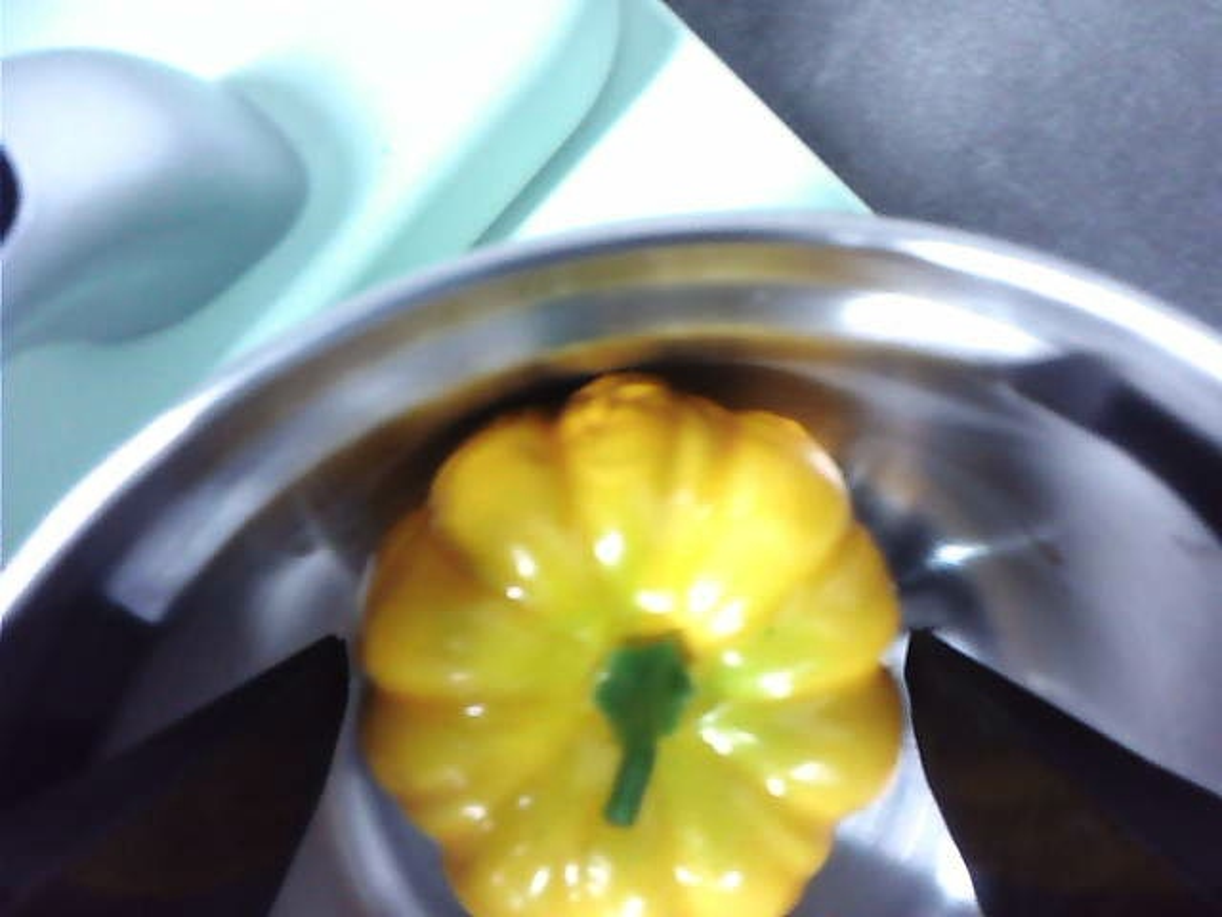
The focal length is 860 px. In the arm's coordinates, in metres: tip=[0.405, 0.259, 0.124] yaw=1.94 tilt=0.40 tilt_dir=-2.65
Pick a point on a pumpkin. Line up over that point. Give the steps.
Pumpkin: pixel (640, 747)
Where the gripper would land: (633, 662)
Gap right in the image ≈ 0.001 m
Gap up in the image ≈ -0.005 m
Image right, in the arm's axes = (cos(yaw), sin(yaw)) = (cos(1.94), sin(1.94)) = (-0.361, 0.933)
Image up, in the arm's axes = (-sin(yaw), cos(yaw)) = (-0.933, -0.361)
Move = gap right × image right + gap up × image up = 0.001 × (-0.361, 0.933) + (-0.005) × (-0.933, -0.361) = (0.004, 0.003) m
Target = tip + move = (0.405, 0.259) + (0.004, 0.003) = (0.409, 0.262) m
Distance to move = √(0.004² + 0.003²) = 0.005 m
Lined up before moving (within 0.02 m)? 0.005 < 0.02, so yes
